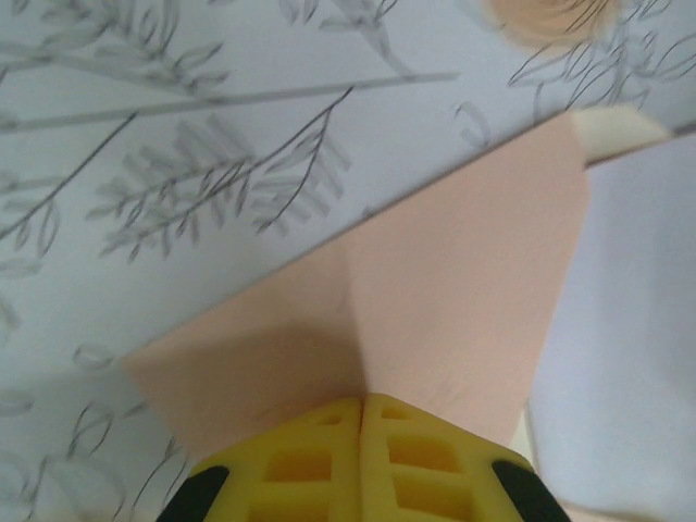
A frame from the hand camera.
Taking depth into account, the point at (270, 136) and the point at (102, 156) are 2.9 centimetres apart.
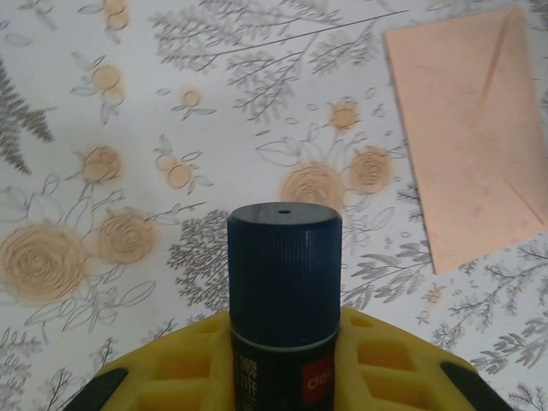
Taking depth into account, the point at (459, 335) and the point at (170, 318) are 19.6 centimetres apart.
